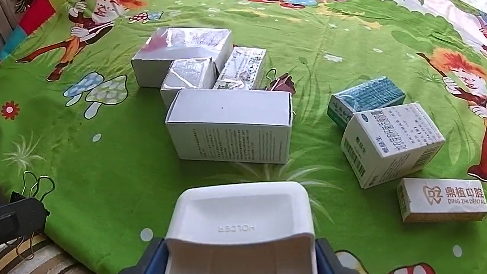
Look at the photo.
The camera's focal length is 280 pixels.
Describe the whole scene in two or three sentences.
Several small boxes sit in two loose groups on a green cloth printed with cartoon figures and mushrooms. The left group is mostly white boxes, while the right group has a teal box, a white box with printed text and a low box with a dental label. A white plastic piece marked HOLDER shows at the bottom edge.

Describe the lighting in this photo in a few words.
Bright, fairly even light

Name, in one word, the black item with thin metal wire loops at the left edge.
Clip

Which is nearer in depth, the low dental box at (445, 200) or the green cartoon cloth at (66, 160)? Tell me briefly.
The low dental box, by the look of it.

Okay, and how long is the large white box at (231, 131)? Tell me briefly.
Around 8.4 centimetres long.

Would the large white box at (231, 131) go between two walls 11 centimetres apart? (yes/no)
yes

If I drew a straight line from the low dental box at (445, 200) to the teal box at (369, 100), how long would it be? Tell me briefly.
The distance is about 9.7 centimetres.

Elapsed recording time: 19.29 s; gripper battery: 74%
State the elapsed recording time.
The elapsed recording time is 19.29 s.

